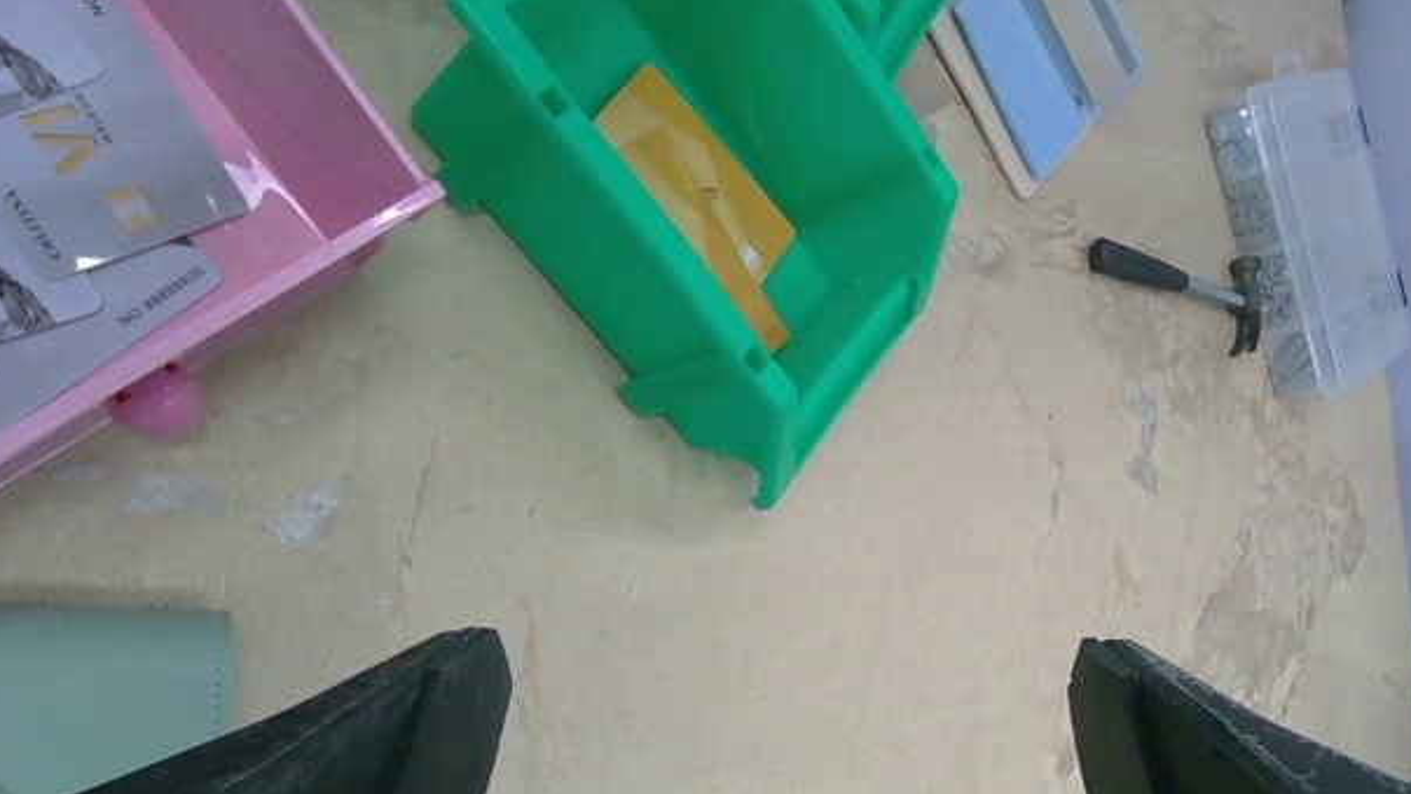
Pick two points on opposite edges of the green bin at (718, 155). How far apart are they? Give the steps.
Real size ≈ 15.0 cm
Endpoints: (561, 291), (886, 12)
Size in pixels = √((886 − 561)² + (291 − 12)²) = 428 px
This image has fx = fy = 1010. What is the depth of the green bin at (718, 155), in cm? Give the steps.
Depth = focal length × real size ÷ size in pixels = 1010 × 15.0 ÷ 428 = 35.4 cm
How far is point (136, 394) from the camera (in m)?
0.227
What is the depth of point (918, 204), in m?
0.369
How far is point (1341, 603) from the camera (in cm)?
71.0
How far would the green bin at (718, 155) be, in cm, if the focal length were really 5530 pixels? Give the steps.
Depth = focal length × real size ÷ size in pixels = 5530 × 15.0 ÷ 428 = 193.8 cm
